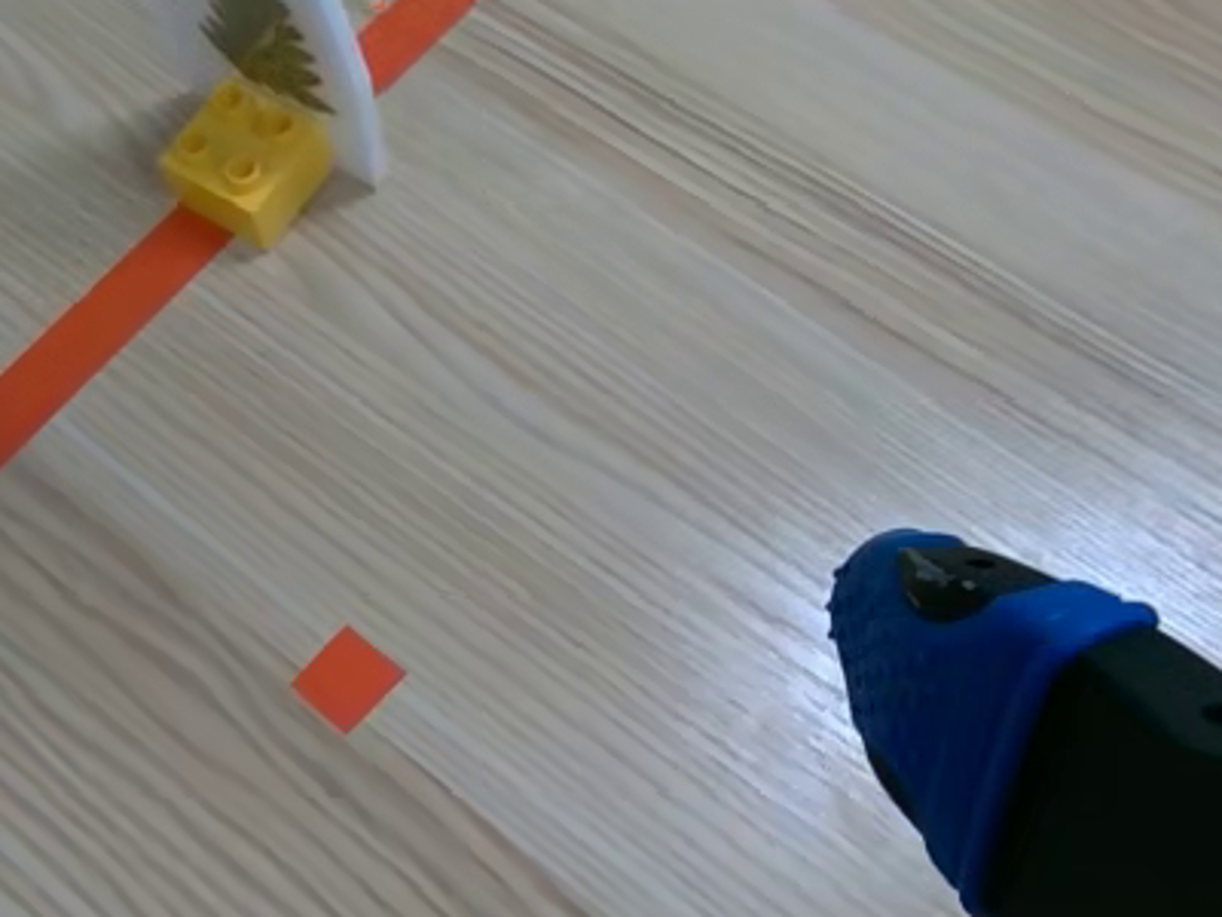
Planning a pinch grasp: is the yellow brick narrower than the 4.8 cm finger gap?
=> Yes.
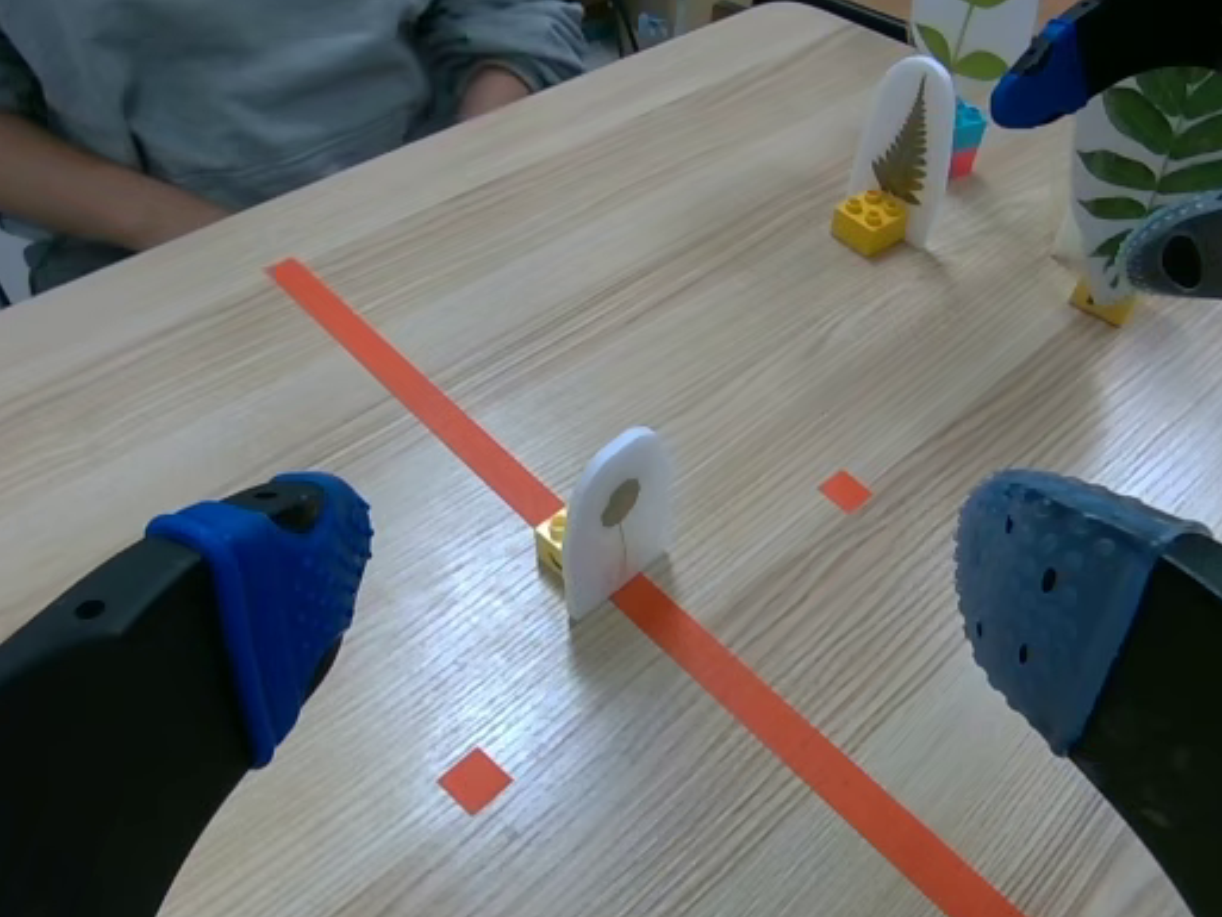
Planning a pinch grasp: is the yellow block near <870, 220> narrower than the 7 cm finger gap?
=> Yes.
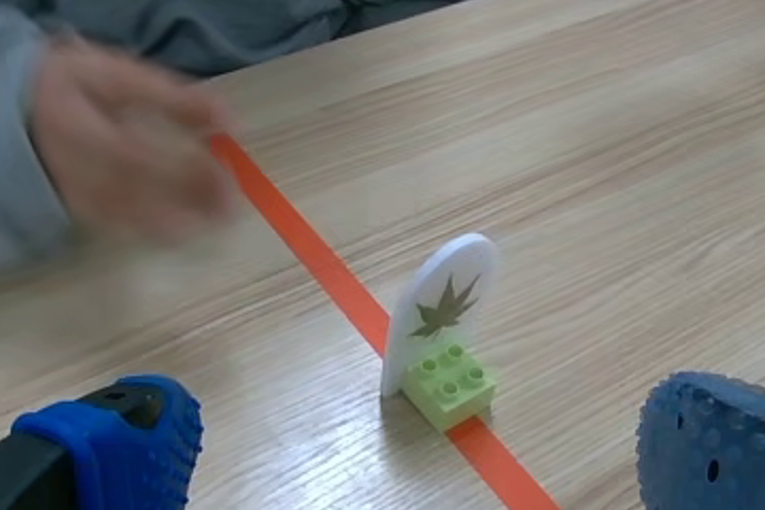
Planning a pinch grasp: is the small pale block near <447, 383> narrower than the 2 cm finger gap?
=> No.
